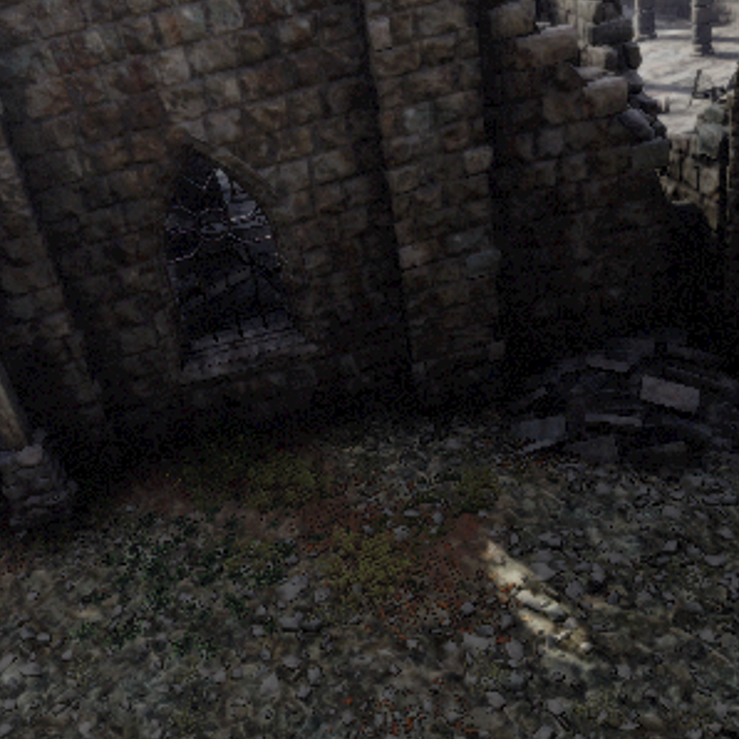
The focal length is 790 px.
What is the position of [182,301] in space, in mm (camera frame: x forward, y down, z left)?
(14977, -1368, 3596)

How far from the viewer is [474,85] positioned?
30.5 ft

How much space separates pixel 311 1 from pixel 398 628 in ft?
22.7

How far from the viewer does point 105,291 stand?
10172mm

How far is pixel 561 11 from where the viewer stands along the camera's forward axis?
14760 mm

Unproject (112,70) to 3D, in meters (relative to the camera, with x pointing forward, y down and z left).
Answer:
(8.72, -3.46, 2.96)

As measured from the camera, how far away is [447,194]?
996cm

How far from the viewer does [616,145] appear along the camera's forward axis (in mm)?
10351

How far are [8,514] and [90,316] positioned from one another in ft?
9.45

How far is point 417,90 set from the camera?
9.18 meters

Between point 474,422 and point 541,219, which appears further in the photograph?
point 474,422

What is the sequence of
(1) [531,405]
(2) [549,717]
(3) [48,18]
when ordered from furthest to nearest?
(1) [531,405] > (3) [48,18] > (2) [549,717]

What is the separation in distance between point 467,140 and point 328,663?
613 cm

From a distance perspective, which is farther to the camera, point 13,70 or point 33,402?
point 33,402

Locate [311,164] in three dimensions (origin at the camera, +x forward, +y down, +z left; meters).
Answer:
(9.72, -2.61, 0.74)

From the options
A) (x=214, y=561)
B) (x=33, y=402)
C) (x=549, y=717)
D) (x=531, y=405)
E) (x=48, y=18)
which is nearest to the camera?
(x=549, y=717)

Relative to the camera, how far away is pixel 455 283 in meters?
10.7

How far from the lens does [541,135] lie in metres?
10.1

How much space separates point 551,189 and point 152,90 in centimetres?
531

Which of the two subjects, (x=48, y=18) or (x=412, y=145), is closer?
(x=48, y=18)

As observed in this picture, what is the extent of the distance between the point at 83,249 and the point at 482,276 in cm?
522

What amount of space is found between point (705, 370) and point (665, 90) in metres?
13.0

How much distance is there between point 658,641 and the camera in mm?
8170
